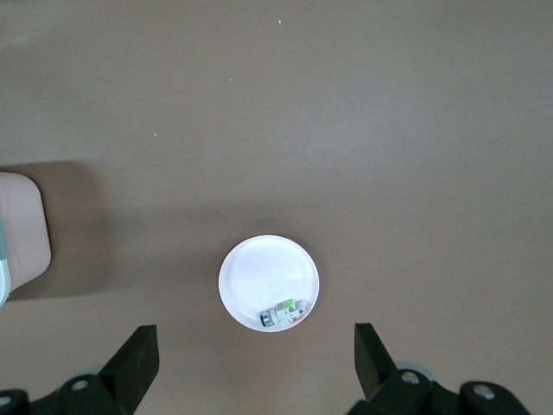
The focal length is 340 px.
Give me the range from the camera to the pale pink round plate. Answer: 61.7 centimeters
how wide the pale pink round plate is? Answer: 18.3 centimeters
